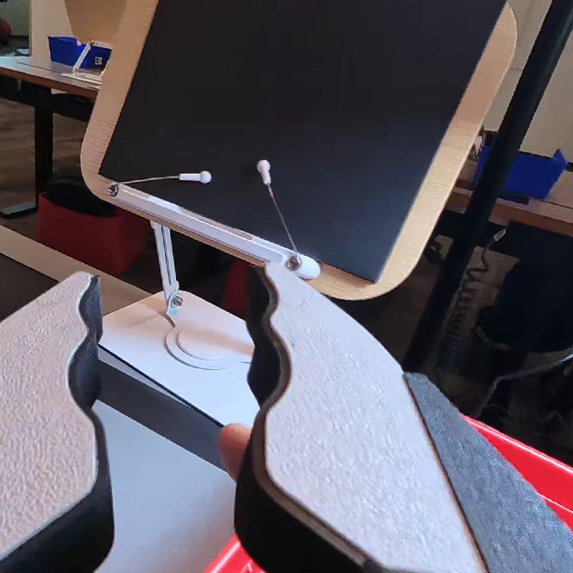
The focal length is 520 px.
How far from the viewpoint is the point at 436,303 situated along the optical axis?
1373 millimetres

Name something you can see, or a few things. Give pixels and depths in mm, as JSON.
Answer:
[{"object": "stand", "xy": [130, 41], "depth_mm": 496}]

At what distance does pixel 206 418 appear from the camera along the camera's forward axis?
1.529 feet

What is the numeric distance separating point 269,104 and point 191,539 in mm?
343

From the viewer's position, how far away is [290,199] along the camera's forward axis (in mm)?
430

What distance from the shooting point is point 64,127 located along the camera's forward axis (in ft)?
13.73

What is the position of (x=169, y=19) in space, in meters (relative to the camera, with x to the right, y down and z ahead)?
(-0.113, -0.245, 0.482)

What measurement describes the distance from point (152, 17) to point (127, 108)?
8.5 centimetres

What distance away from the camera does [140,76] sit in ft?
1.60

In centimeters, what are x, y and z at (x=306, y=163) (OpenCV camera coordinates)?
(0.9, -9.6, 42.9)

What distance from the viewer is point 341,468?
0.08 m

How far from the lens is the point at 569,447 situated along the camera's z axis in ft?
5.99

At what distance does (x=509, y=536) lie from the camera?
0.07 meters
